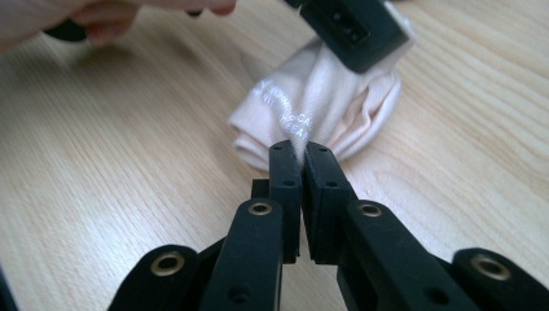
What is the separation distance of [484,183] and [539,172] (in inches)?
1.05

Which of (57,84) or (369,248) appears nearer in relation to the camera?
(369,248)

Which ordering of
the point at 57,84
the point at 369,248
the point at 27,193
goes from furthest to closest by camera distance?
the point at 57,84 → the point at 27,193 → the point at 369,248

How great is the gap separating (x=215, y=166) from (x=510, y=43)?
7.24 inches

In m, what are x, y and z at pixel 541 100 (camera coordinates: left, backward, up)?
(-0.138, -0.145, 0.028)

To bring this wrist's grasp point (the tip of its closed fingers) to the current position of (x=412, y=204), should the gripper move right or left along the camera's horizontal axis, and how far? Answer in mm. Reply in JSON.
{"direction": "right", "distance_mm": 50}

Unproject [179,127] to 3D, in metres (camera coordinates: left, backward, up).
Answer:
(0.046, -0.135, 0.013)

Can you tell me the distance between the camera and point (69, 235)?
112 millimetres

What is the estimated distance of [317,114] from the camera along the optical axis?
9.6 centimetres

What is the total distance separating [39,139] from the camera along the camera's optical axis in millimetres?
132

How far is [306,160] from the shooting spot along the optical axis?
0.09 m

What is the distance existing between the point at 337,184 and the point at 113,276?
91 mm

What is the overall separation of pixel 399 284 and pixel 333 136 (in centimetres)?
6.9

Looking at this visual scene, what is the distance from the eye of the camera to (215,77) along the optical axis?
15.0 centimetres

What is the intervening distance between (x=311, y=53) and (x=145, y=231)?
3.73 inches

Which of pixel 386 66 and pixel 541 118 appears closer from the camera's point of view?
pixel 386 66

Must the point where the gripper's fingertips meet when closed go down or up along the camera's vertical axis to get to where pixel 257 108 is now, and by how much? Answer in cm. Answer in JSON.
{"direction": "up", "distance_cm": 2.3}

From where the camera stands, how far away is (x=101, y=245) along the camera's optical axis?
0.360ft

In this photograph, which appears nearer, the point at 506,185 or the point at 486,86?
the point at 506,185

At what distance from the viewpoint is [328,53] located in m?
0.10

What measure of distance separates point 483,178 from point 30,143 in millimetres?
208

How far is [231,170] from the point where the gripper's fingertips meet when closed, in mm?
31

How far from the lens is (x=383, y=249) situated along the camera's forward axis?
0.05m

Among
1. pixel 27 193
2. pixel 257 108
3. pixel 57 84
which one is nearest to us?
pixel 257 108

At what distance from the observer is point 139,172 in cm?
12.4

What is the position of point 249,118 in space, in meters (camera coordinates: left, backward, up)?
(0.009, -0.100, 0.013)

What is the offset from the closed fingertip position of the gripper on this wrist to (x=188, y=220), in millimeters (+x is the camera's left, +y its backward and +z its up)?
(44, -2, -20)
